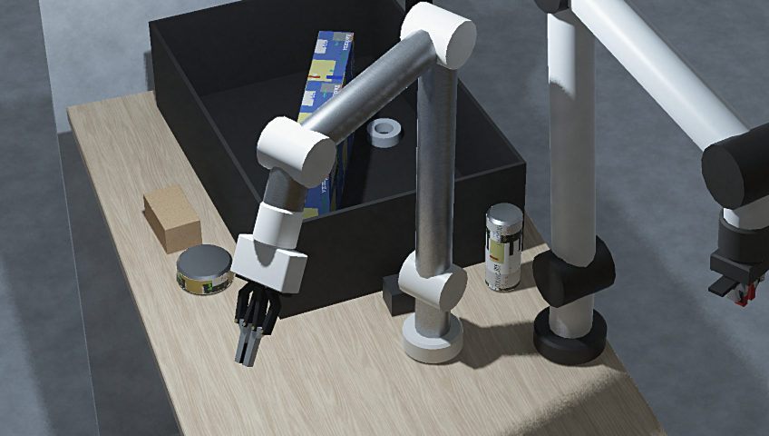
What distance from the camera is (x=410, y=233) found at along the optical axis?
2.942 m

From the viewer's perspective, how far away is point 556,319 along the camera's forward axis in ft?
9.308

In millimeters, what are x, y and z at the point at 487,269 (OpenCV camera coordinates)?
(154, 77, 2970)

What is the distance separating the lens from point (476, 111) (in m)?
3.073

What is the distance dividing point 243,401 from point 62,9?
2.972 ft

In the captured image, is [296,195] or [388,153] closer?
[296,195]

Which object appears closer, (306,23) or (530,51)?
(306,23)

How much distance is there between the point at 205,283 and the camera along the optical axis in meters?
2.967

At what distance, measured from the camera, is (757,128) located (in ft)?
7.623

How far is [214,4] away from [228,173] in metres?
0.548

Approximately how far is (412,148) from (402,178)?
0.083m

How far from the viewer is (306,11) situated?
3374 millimetres

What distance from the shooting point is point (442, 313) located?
2826 millimetres

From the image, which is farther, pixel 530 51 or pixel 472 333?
pixel 530 51

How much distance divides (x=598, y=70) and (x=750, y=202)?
2783mm

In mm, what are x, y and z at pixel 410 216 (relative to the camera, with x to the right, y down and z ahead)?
(38, -2, 2922)

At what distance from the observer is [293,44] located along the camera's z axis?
3404 mm
